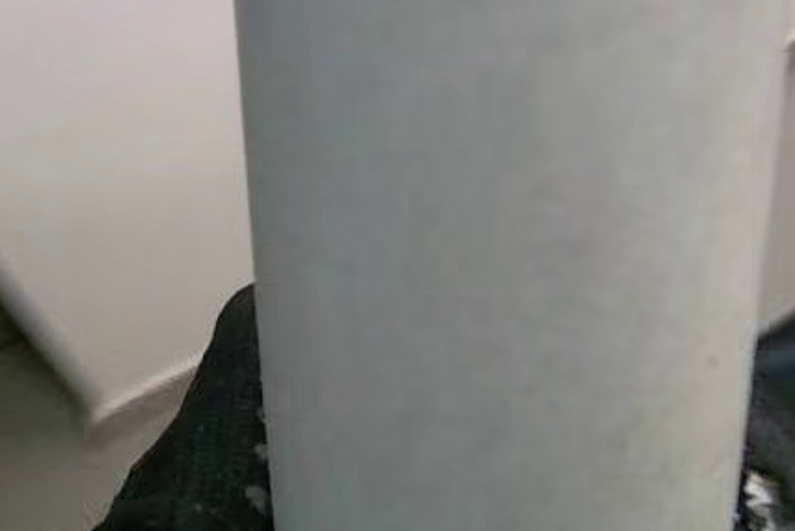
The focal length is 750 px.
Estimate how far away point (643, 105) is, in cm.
4.9
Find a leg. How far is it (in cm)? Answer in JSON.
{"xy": [514, 261], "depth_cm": 5.1}
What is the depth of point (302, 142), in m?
0.055
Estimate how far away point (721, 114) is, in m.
0.051
